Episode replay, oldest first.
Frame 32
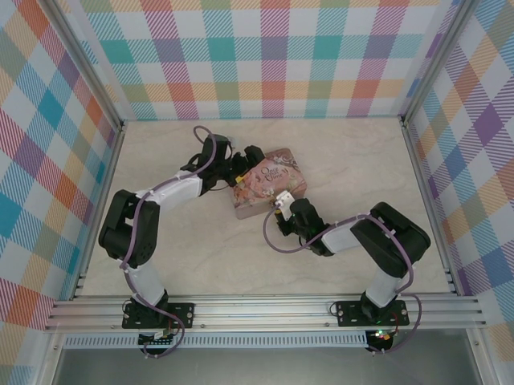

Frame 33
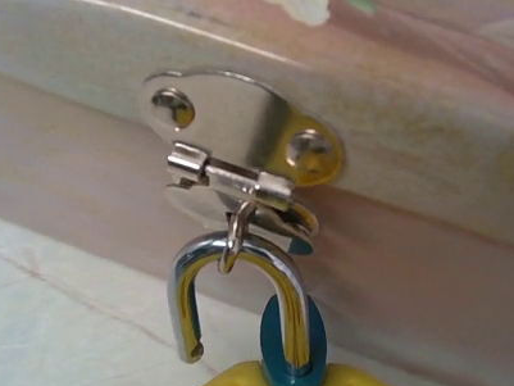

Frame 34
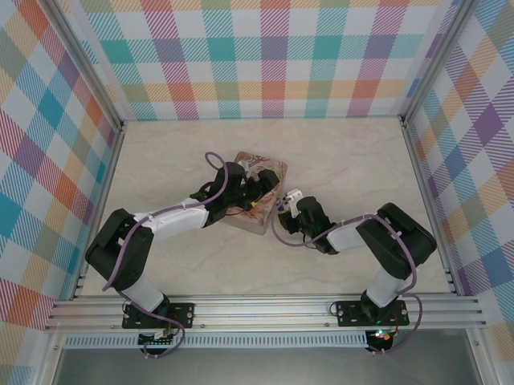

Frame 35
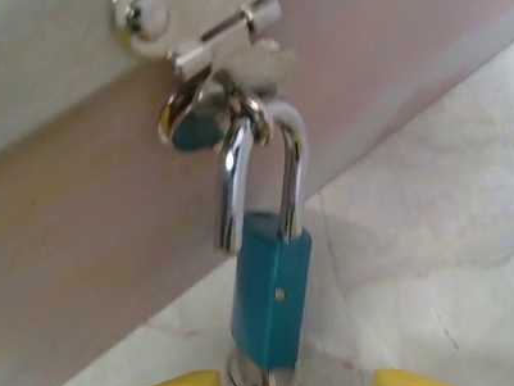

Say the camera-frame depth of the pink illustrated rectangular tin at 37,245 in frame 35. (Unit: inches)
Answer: 3.1
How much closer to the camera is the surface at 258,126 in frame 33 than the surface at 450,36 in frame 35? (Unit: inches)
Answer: 2.1
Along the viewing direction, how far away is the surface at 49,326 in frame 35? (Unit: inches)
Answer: 3.7
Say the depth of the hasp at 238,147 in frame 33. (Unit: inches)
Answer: 2.6
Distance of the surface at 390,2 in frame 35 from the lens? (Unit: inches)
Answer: 3.7
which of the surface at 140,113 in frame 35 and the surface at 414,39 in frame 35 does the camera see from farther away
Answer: surface at 414,39 in frame 35
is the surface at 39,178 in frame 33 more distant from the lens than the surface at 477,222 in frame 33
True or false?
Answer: true
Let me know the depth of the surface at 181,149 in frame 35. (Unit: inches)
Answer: 3.0
